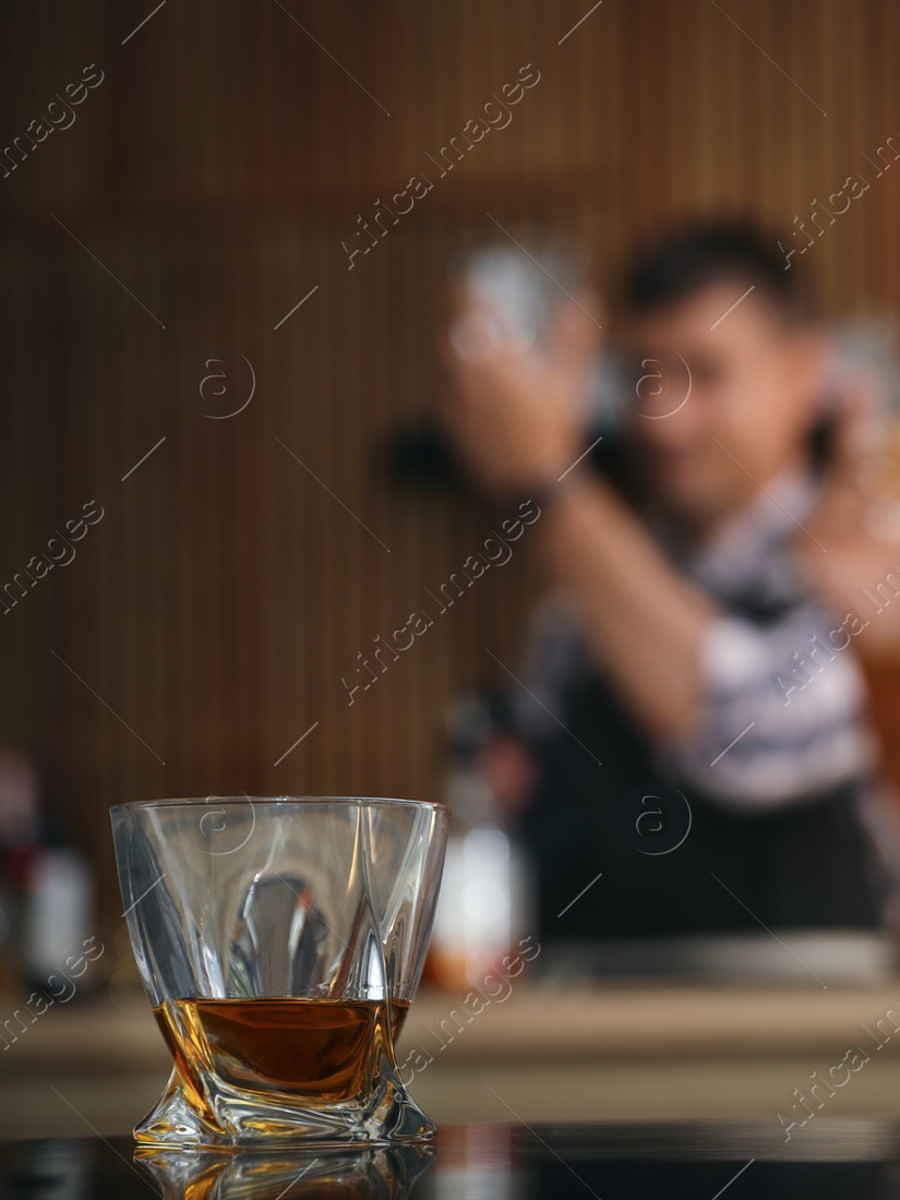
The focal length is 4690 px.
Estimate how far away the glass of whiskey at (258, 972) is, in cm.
127.3
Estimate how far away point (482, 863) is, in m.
3.262
